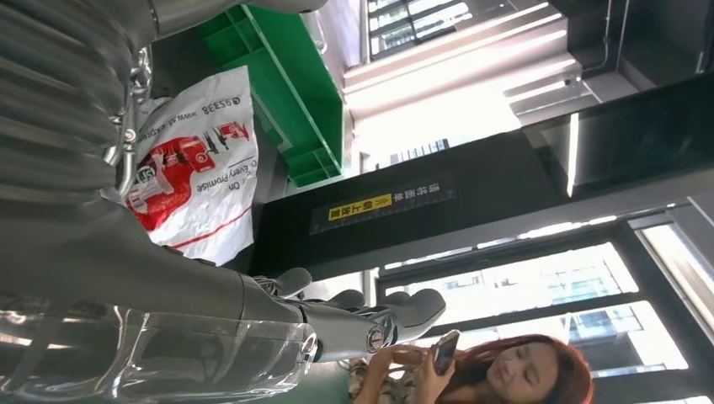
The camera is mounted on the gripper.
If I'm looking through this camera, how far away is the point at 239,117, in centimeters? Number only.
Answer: 40.7
